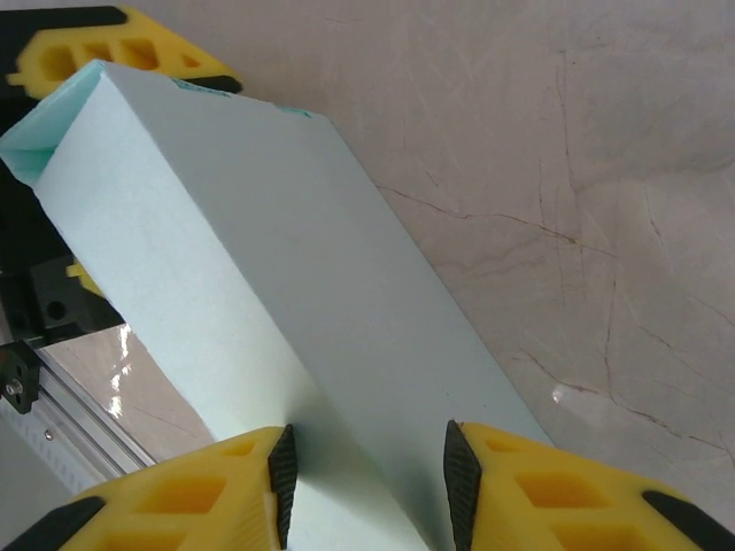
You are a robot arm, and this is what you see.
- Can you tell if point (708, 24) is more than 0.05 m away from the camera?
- Yes
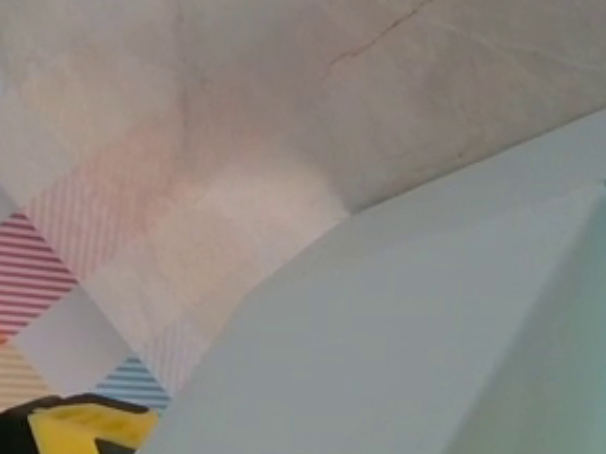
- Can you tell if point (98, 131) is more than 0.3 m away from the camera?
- Yes
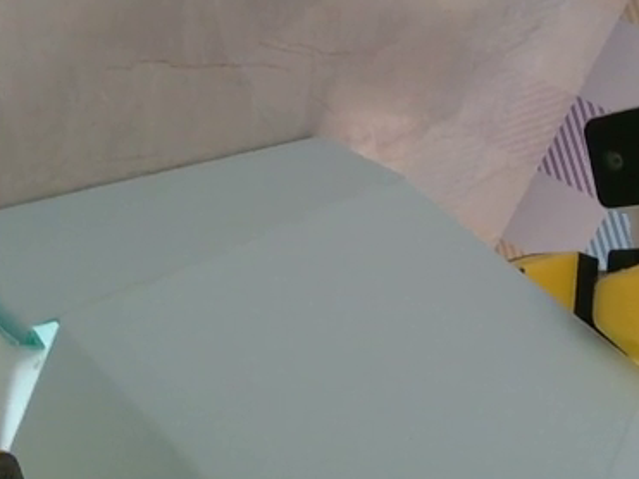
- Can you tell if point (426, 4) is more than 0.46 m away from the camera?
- No
